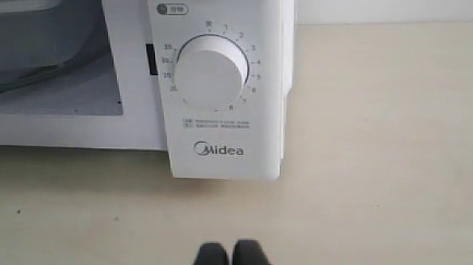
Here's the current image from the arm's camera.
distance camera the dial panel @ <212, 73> 32.2 centimetres
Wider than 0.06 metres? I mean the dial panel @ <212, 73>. no
